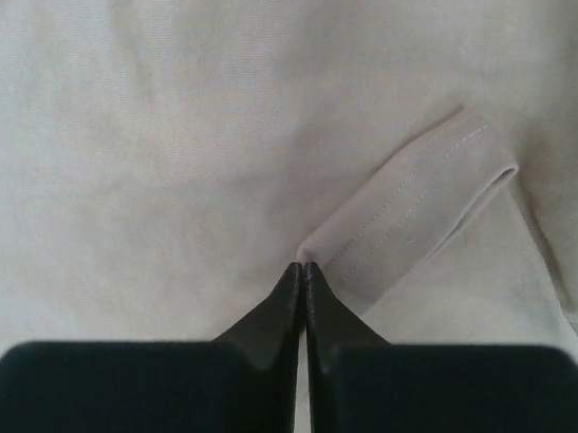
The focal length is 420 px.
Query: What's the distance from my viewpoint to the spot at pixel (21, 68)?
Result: Measured from the camera, the spot at pixel (21, 68) is 15.1 centimeters away.
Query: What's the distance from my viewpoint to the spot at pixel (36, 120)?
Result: Measured from the camera, the spot at pixel (36, 120) is 15.7 centimeters away.
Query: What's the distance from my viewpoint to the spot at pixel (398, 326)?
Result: Measured from the camera, the spot at pixel (398, 326) is 16.3 centimeters away.
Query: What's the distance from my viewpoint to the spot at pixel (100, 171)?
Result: Measured from the camera, the spot at pixel (100, 171) is 16.0 centimeters away.
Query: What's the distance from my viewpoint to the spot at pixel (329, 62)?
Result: Measured from the camera, the spot at pixel (329, 62) is 13.1 centimeters away.
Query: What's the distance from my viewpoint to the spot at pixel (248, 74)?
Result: Measured from the camera, the spot at pixel (248, 74) is 13.7 centimeters away.
